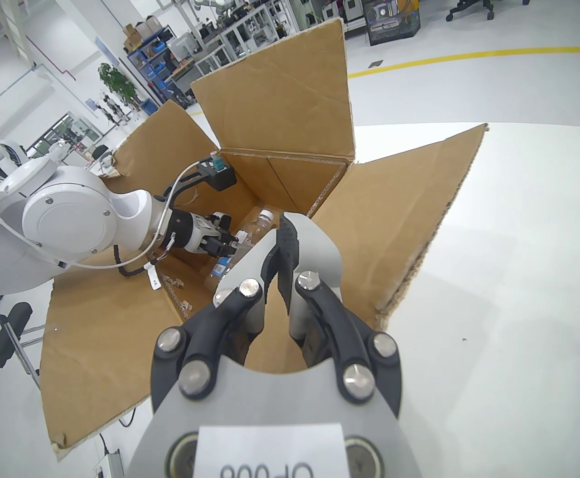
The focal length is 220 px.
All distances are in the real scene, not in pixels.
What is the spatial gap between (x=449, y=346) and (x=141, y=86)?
22.665 feet

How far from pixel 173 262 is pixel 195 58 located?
5692 millimetres

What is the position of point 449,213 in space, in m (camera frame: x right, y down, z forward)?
(0.246, -0.028, 0.309)

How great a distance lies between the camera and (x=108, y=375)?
16.1 centimetres

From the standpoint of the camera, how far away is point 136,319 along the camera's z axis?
20.8 centimetres

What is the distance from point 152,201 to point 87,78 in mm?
7689

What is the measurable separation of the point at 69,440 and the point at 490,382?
351 millimetres

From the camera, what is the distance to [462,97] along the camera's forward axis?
1.247 meters

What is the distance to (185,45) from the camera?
435.4cm

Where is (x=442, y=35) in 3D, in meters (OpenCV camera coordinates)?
(1.435, -1.764, 1.741)

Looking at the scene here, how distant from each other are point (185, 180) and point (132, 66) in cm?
662.3

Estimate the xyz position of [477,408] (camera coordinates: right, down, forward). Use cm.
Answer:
(19.0, 17.1, 18.9)

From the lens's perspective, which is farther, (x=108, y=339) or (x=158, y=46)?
(x=158, y=46)

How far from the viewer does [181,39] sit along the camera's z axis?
4.294 m

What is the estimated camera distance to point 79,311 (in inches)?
8.57

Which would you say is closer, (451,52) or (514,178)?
(514,178)

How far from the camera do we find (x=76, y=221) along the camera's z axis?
7.88 inches

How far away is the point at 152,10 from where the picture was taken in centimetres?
440.8

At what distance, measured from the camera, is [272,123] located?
286 mm

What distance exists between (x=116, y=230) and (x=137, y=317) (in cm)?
10.3

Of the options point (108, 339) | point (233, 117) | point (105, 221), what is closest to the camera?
point (108, 339)

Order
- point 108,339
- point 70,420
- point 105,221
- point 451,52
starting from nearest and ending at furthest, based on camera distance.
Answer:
point 70,420, point 108,339, point 105,221, point 451,52

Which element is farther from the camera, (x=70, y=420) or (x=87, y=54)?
(x=87, y=54)
